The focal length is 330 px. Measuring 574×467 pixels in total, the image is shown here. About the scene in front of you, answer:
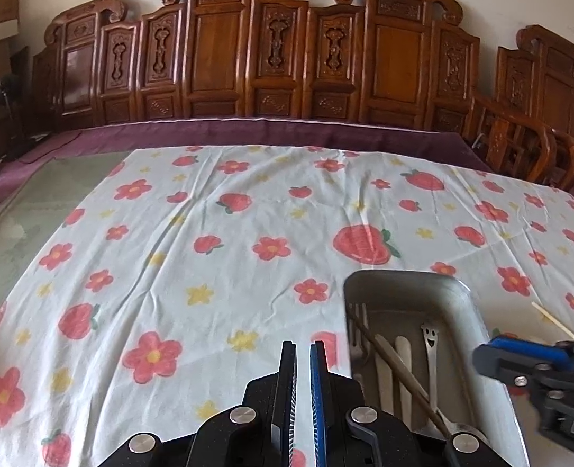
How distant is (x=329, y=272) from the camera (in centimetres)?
35.4

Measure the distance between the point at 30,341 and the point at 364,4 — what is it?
1.388 metres

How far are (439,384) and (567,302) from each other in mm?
264

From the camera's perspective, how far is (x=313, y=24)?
1072 mm

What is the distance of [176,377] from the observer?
24.4 cm

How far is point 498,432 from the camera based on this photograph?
169 mm

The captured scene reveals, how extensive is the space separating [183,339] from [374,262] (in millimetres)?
227

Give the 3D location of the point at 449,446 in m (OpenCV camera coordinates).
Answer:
(0.038, 0.050, 0.058)

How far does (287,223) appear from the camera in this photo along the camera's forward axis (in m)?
0.426

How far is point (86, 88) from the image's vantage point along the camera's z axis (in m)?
1.211

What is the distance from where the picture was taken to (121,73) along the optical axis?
3.885ft

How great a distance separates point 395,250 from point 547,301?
22.2cm

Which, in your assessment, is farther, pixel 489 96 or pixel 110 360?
pixel 489 96

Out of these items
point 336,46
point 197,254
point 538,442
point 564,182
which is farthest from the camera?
point 336,46

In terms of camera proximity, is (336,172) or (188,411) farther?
(336,172)

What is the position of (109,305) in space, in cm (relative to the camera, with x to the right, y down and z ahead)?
(-19.1, 7.2, 30.5)

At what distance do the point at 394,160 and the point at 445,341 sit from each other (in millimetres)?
432

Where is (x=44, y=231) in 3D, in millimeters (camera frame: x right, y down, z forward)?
(-394, -17, 421)

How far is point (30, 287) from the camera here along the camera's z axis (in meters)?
0.321

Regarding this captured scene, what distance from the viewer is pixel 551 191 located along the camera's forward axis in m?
0.602

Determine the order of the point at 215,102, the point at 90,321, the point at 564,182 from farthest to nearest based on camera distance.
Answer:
the point at 215,102
the point at 564,182
the point at 90,321

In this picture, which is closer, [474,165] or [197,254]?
[197,254]

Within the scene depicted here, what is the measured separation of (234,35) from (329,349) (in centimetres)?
124.5
